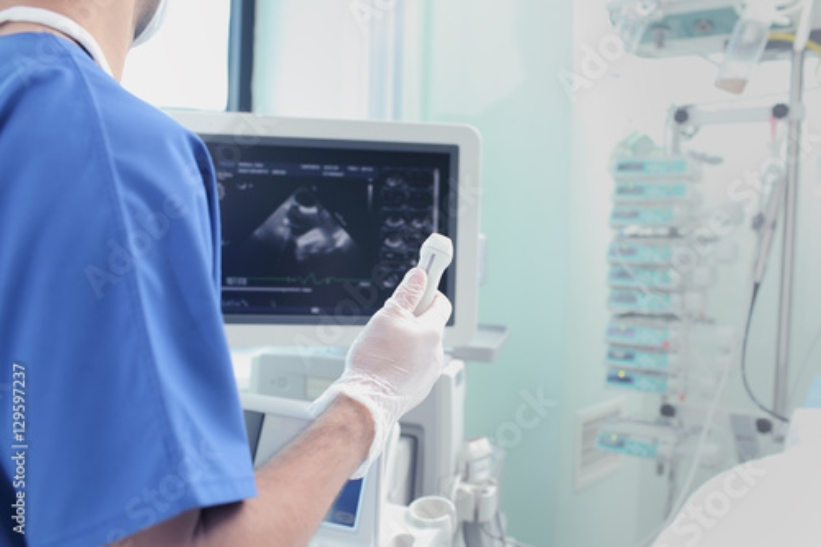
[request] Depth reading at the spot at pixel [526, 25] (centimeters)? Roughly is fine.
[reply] Approx. 163 cm.
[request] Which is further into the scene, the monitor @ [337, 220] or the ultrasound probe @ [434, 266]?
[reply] The monitor.
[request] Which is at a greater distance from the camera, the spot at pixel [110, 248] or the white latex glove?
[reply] The white latex glove.
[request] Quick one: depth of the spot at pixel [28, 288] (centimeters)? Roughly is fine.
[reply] Approx. 60 cm.
